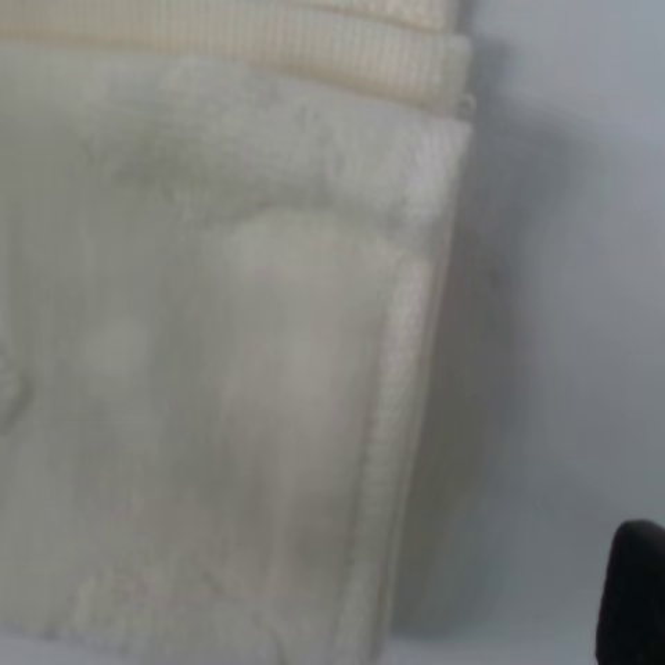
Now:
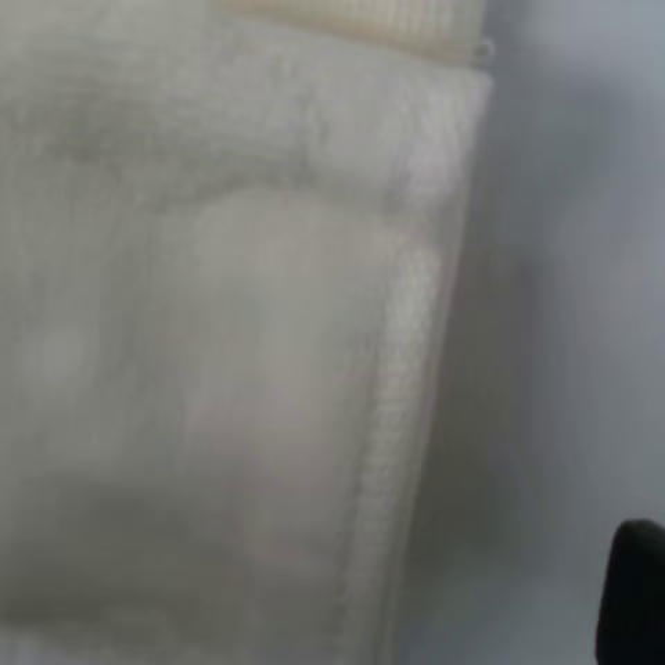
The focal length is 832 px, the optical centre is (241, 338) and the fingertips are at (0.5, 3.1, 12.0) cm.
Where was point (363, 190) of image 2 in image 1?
[369, 213]
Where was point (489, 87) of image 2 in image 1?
[470, 133]
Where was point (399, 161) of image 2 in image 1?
[398, 189]
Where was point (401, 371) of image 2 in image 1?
[399, 361]
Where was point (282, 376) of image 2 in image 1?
[298, 362]
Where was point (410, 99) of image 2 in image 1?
[407, 140]
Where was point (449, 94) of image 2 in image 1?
[438, 138]
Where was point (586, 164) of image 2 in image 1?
[554, 192]
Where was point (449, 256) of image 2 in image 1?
[439, 267]
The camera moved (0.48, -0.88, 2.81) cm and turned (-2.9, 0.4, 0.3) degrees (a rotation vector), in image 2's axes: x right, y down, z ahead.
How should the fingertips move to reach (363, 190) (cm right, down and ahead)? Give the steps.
In image 1: (369, 213)
Lens distortion: small
With the camera's turn undone = (369, 213) rotated by (2.9, -0.4, -0.3) degrees = (363, 169)
Disparity in y = 169 − 190 = -21 px
Pixels from centre = 169 − 338 = -169 px
Depth = (focal length × move down − pixels from centre × move ahead) ÷ disparity = (832 × (-0.88) − (-169) × 2.81) ÷ (-21) = (-732.16 − (-474.89)) ÷ (-21) = -257.27 ÷ (-21) = 12.3 cm
Right of the camera = (x − centre x) × depth ÷ focal length = (363 − 241) × 12.3 ÷ 832 = 1.8 cm
Down from the camera = (y − centre y) × depth ÷ focal length = (190 − 338) × 12.3 ÷ 832 = -2.2 cm
From the fingertips = (right, down, depth) − fingertips = (1.8, -2.2, 12.3) − (0.5, 3.1, 12.0) = (1.3, -5.3, 0.3) cm
If I closed now, would that point be between the fingertips? no
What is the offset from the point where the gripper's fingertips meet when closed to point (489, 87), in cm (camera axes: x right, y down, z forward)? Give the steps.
In image 1: (470, 133)
Lens distortion: small
With the camera's turn undone = (470, 133) rotated by (2.9, -0.4, -0.3) degrees = (466, 87)
Disparity in x = 466 − 489 = -23 px
Pixels from centre = 466 − 241 = 225 px
Depth = (focal length × move right − pixels from centre × move ahead) ÷ disparity = (832 × 0.48 − 225 × 2.81) ÷ (-23) = (399.36 − 632.25) ÷ (-23) = -232.89 ÷ (-23) = 10.1 cm
Right of the camera = (x − centre x) × depth ÷ focal length = (489 − 241) × 10.1 ÷ 832 = 3.0 cm
Down from the camera = (y − centre y) × depth ÷ focal length = (87 − 338) × 10.1 ÷ 832 = -3.0 cm
From the fingertips = (right, down, depth) − fingertips = (3.0, -3.0, 10.1) − (0.5, 3.1, 12.0) = (2.5, -6.1, -1.9) cm
If I closed now, would that point be between the fingertips? no
